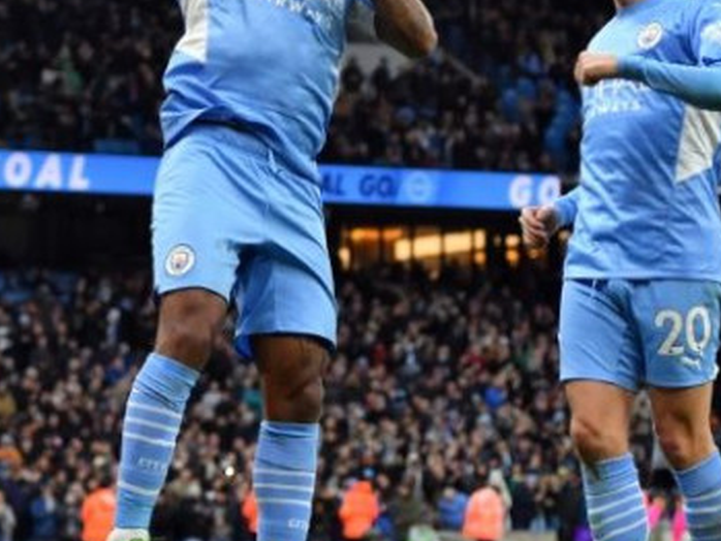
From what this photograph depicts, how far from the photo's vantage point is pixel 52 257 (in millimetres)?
43634

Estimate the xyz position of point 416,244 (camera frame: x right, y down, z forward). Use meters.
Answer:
(1.06, -0.49, 46.09)

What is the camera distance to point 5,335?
37749 millimetres

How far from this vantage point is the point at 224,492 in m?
35.0

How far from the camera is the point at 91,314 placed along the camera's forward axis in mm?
39514

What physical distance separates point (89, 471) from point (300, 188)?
2708cm

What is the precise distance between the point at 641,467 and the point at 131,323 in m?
8.91

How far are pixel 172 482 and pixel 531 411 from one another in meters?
8.77

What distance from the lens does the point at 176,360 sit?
7275mm

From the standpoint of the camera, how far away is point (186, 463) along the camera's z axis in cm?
3546

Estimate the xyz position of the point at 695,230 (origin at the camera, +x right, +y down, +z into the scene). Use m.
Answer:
(1.06, -0.13, 7.65)

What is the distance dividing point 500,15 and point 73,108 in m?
11.5

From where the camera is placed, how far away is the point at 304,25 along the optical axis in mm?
7704

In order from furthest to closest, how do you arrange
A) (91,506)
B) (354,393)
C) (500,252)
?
(500,252) > (354,393) > (91,506)

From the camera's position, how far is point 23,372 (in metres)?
37.4

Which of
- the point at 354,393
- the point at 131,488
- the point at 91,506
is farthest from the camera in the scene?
the point at 354,393

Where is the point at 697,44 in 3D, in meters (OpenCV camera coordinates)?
(1.06, -0.71, 7.61)

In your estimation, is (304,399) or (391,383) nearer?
(304,399)

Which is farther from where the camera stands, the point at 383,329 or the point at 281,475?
the point at 383,329

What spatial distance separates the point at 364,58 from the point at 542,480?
1228 centimetres

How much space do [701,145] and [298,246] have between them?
1.33 meters

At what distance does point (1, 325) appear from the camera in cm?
3834

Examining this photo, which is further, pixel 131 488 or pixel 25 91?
pixel 25 91
